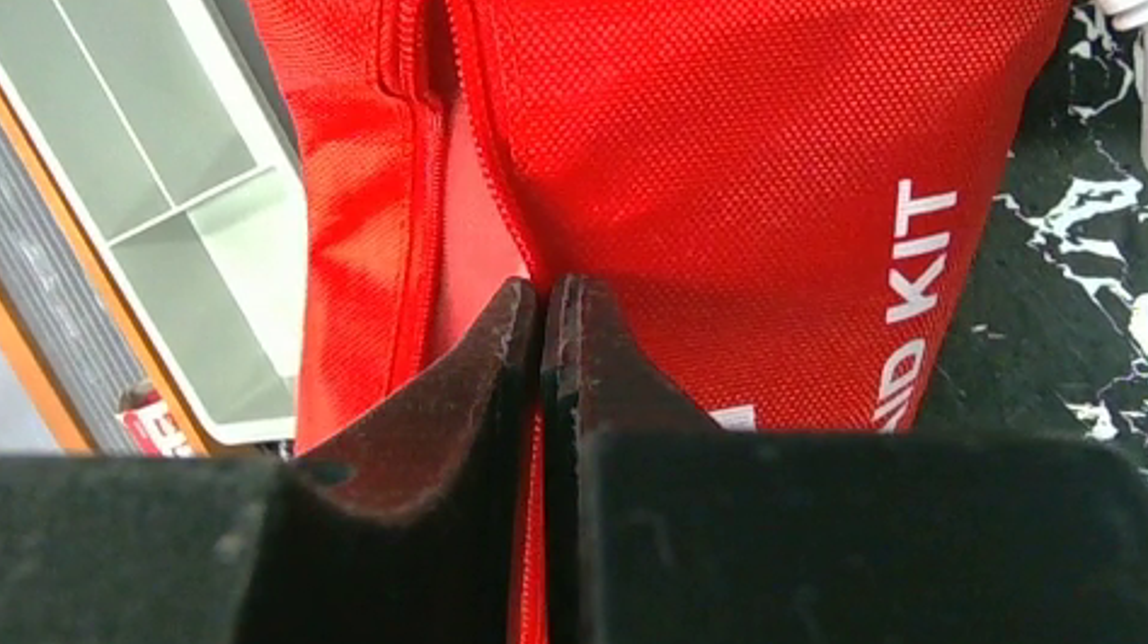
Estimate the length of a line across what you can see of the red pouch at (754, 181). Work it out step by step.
Actual size ~ 12.3 cm
Opposite edges: (309, 197), (1001, 173)
Size in the image = sqrt((1001 - 309)**2 + (197 - 173)**2) = 692 px
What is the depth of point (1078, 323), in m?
0.188
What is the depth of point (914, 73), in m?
0.143
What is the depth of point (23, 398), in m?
0.569
